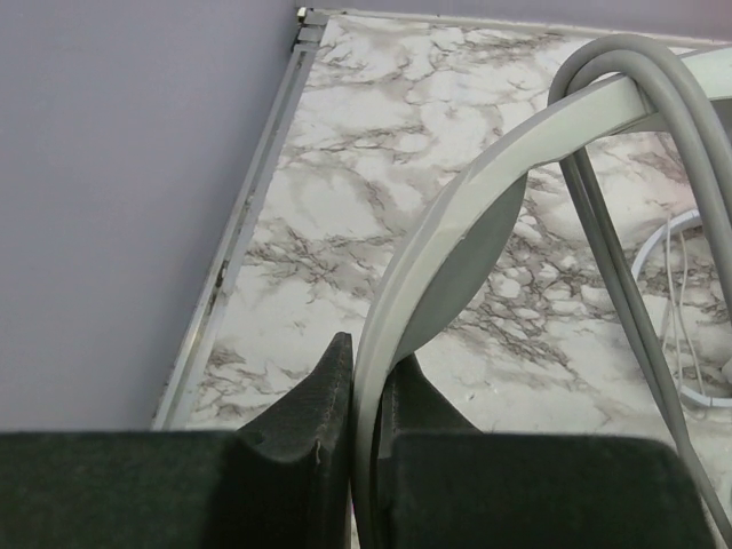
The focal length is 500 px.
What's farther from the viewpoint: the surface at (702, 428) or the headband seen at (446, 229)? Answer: the surface at (702, 428)
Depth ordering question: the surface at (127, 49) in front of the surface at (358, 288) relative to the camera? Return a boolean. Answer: true
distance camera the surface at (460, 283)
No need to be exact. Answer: 10 cm
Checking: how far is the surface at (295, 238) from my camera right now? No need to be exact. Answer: 56 cm
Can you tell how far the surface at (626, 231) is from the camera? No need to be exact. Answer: 50 cm
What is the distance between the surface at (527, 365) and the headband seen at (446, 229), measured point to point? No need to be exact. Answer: 42 cm
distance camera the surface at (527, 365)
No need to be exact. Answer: 47 cm
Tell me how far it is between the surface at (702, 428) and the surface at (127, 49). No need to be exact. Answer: 61 cm
